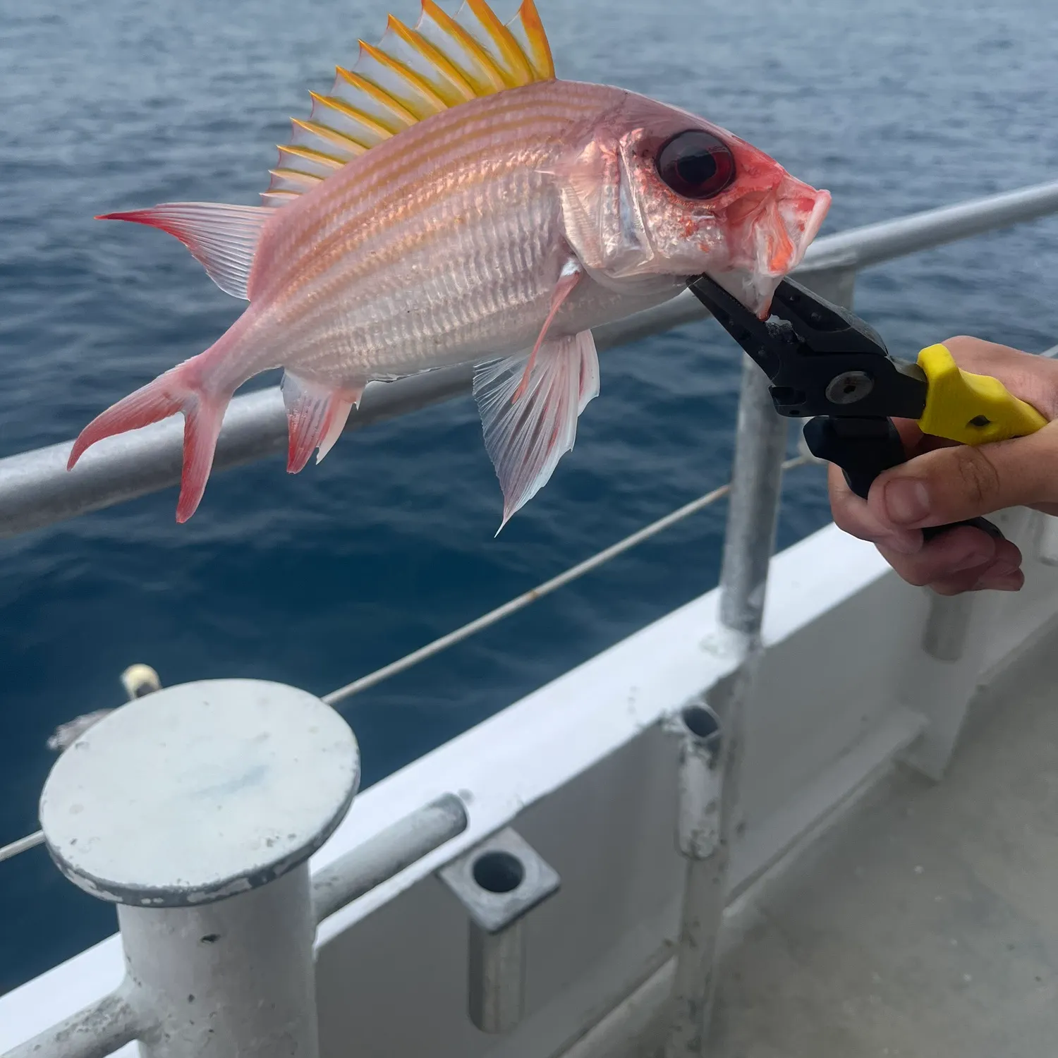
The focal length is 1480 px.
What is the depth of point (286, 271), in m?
0.373
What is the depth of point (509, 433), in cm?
37.7
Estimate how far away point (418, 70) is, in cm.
36.0
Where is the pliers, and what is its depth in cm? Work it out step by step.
Location: (862, 386)
Endpoints: (688, 285), (1034, 431)
Size in pixels = sqrt((1034 - 688)**2 + (431 - 285)**2) = 376 px
Actual size ~ 12.0 cm
Distance from the camera = focal length * actual size / size in pixels = 1480 * 12.0 / 376 = 47.2 cm
